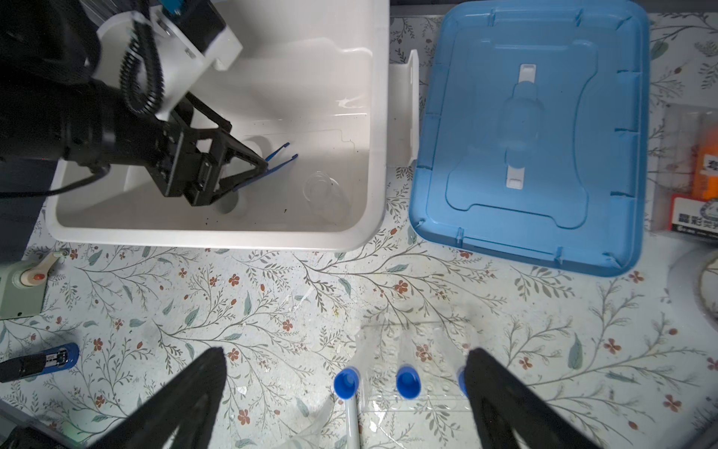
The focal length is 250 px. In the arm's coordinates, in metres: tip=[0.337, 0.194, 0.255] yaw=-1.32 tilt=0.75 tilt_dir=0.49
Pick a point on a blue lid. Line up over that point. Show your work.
Blue lid: at (407, 376)
Where the gripper would land: (383, 309)
Offset right in the picture ~ 0.024 m
Offset up in the picture ~ -0.026 m
Picture right, in the arm's axes = (cos(yaw), sin(yaw)) = (cos(-1.32), sin(-1.32)) = (0.248, -0.969)
Picture up, in the arm's axes = (-sin(yaw), cos(yaw)) = (0.969, 0.248)
Move = offset right * picture right + offset up * picture up = 0.024 * (0.248, -0.969) + (-0.026) * (0.969, 0.248) = (-0.019, -0.030) m
Target = tip + move = (0.337, 0.194) + (-0.019, -0.030) = (0.318, 0.164) m
Length of the move = sqrt((-0.019)**2 + (-0.030)**2) = 0.036 m
Lined up before the move (within 0.02 m)? 0.036 >= 0.02, so no
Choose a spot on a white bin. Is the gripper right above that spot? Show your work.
White bin: at (300, 91)
Where the gripper would land: (383, 309)
Offset right in the picture ~ -0.099 m
Offset up in the picture ~ 0.274 m
Picture right, in the arm's axes = (cos(yaw), sin(yaw)) = (cos(-1.32), sin(-1.32)) = (0.248, -0.969)
Picture up, in the arm's axes = (-sin(yaw), cos(yaw)) = (0.969, 0.248)
Move = offset right * picture right + offset up * picture up = -0.099 * (0.248, -0.969) + 0.274 * (0.969, 0.248) = (0.241, 0.164) m
Target = tip + move = (0.337, 0.194) + (0.241, 0.164) = (0.578, 0.358) m
Length of the move = sqrt(0.241**2 + 0.164**2) = 0.292 m
Lined up (within 0.02 m)? 0.292 >= 0.02, so no
